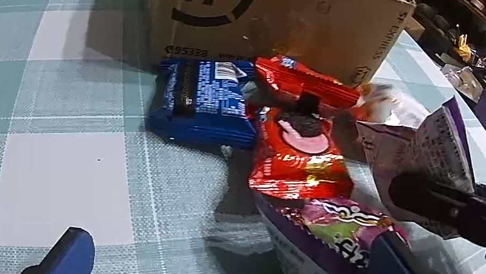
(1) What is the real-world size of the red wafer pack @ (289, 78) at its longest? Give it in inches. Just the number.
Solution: 2.6
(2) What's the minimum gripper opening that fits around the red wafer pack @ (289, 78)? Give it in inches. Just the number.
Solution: 1.0
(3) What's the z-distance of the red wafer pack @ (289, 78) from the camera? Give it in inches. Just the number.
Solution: 8.0
